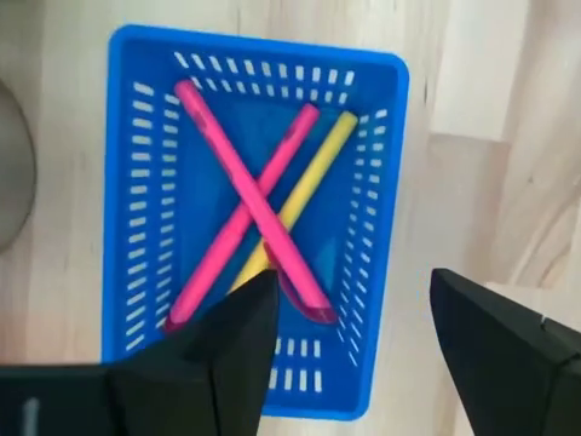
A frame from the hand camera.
[request] What's the left-right separation from the fingertips to the blue slotted plastic tray located at (147, 144)? No need to be exact. Tell me briefly.
[reply] Around 0.09 metres left.
[request] How far off is the blue slotted plastic tray located at (147, 144) from whoever took this picture? No need to be exact. Tell me briefly.
[reply] Maybe 0.17 metres.
[request] How much do I need to move up or down, in my own frame, to center the gripper on the blue slotted plastic tray located at (147, 144)? No need to be exact. Tell me briefly.
[reply] Around 0.03 metres up, I think.
